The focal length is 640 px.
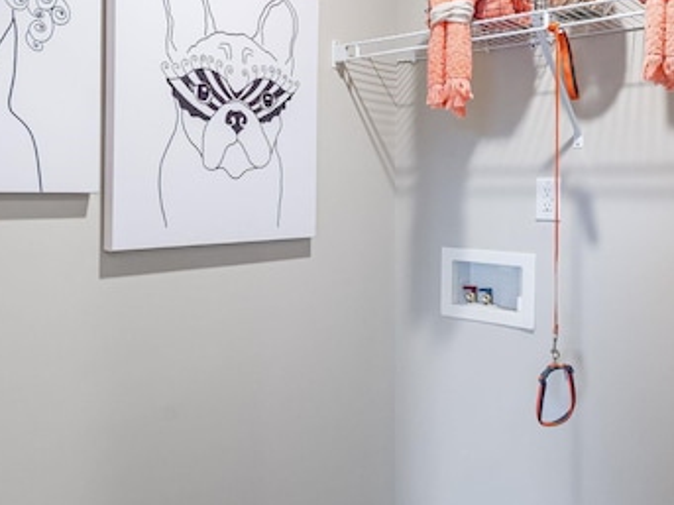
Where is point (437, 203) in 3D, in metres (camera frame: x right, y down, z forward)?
(0.32, -0.16, 2.02)

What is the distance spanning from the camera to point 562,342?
5.76 ft

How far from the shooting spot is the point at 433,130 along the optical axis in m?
2.00

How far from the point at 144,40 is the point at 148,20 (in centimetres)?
5

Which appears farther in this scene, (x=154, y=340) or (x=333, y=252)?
(x=333, y=252)

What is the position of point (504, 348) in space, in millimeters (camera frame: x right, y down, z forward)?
(499, 280, 1908)

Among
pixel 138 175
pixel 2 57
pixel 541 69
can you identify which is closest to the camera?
pixel 2 57

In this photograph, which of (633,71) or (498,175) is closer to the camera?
(633,71)

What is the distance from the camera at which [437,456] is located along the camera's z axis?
2.11m

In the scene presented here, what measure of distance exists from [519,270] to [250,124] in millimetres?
863

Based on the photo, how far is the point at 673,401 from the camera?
1575mm

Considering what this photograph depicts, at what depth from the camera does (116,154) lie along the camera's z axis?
4.67 ft

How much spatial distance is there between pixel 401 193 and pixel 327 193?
311 millimetres

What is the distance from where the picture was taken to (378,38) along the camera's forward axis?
1971 millimetres

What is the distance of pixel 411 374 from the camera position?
2.16 metres

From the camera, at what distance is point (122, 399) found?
5.02 feet

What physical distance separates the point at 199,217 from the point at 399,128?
0.80m

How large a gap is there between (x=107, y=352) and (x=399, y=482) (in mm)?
1153

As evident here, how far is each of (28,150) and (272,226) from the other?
632 mm

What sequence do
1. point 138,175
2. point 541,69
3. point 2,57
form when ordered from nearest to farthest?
point 2,57 < point 138,175 < point 541,69

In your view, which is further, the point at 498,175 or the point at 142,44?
the point at 498,175

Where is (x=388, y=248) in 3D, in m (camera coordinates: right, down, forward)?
(0.18, -0.02, 2.14)

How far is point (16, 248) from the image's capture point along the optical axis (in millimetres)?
1334
